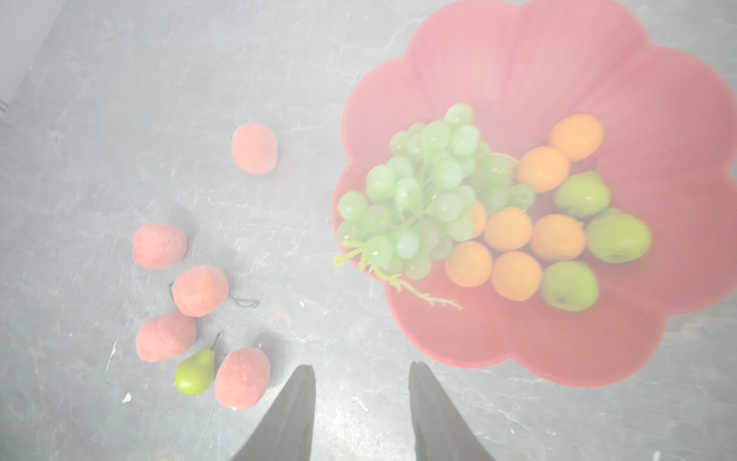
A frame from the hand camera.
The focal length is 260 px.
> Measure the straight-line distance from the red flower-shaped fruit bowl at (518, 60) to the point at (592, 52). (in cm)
They're about 4.6cm apart.
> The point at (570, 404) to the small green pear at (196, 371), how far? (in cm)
It comes to 29.6cm.
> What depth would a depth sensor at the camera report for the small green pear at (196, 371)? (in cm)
I'd say 22.1cm.
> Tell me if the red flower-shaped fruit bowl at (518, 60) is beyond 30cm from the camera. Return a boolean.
false
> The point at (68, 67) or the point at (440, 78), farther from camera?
That's the point at (68, 67).
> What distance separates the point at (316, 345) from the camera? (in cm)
22.9cm.
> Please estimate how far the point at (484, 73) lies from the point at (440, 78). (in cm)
Around 3.6cm, point to point.
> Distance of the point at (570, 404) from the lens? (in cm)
Its depth is about 19.0cm.
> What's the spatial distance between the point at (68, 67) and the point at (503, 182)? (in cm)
About 54.3cm apart.
